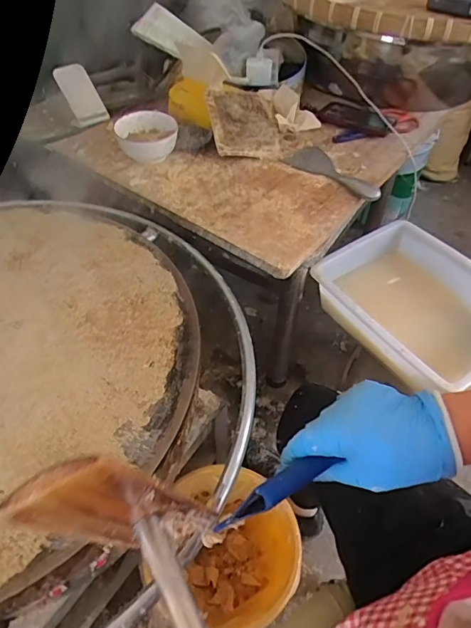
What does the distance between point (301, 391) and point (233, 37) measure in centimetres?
85.3

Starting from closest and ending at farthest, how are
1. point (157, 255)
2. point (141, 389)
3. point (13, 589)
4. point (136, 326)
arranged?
point (13, 589) < point (141, 389) < point (136, 326) < point (157, 255)

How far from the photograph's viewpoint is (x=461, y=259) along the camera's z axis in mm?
904

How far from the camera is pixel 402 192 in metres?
1.519

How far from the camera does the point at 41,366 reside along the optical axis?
540 mm

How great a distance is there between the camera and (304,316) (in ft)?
4.617

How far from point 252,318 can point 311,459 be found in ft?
3.290

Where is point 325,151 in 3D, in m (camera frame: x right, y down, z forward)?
(0.191, -0.344, 0.947)

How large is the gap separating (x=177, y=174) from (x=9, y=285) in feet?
1.246

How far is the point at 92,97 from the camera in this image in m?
0.990

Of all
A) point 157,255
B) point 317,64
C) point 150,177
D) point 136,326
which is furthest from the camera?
point 317,64

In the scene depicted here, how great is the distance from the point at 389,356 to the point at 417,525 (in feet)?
1.157

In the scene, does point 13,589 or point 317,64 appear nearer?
point 13,589

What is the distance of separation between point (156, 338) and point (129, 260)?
157 millimetres

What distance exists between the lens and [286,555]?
2.390 ft

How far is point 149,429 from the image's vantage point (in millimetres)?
494

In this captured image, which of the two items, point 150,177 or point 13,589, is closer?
point 13,589

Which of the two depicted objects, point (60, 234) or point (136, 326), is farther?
point (60, 234)

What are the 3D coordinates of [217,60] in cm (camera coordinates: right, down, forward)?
(-3.8, -53.1, 93.8)

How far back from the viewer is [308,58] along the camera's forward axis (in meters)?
1.129

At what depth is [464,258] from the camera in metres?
0.896

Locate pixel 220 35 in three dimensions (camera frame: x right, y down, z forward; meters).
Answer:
(-0.037, -0.682, 1.094)

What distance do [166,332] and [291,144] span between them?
0.569 m
